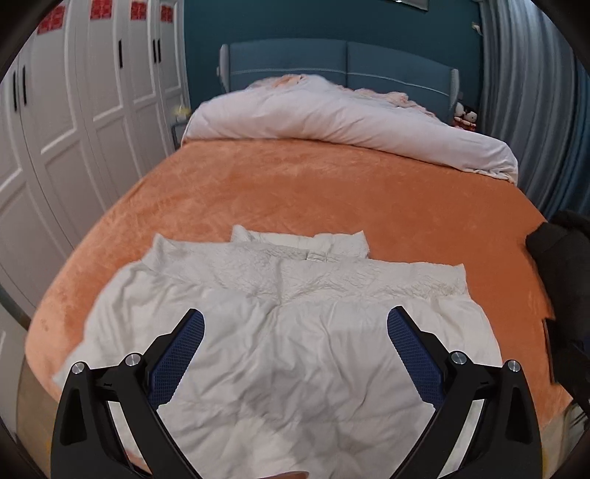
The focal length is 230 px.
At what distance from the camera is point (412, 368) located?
0.075 metres

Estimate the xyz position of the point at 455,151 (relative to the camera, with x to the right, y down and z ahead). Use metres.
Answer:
(0.670, -0.407, 0.724)

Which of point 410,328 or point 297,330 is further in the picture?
point 297,330

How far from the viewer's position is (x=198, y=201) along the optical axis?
1.771 feet

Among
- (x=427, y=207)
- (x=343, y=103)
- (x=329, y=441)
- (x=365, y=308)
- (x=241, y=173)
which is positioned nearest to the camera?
(x=329, y=441)

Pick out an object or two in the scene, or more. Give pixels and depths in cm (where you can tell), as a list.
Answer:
- orange bed [313,192]: 56.1 cm
- white puffy jacket [295,350]

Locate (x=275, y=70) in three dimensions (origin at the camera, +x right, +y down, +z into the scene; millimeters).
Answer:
(-144, -1293, 1295)

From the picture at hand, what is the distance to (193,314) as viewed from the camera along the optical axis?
97 millimetres

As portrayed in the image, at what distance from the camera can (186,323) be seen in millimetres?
90

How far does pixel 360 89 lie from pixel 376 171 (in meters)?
1.009

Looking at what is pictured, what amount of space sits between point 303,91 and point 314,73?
0.779 meters

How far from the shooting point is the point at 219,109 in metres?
0.857

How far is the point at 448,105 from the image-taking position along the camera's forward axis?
4.083 ft

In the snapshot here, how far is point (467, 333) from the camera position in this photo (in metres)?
0.194

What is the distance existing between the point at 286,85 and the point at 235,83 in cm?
48.4

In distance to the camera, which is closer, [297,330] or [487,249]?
[297,330]

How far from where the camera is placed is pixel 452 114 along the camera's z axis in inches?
51.01

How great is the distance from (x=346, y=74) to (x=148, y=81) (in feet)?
4.813
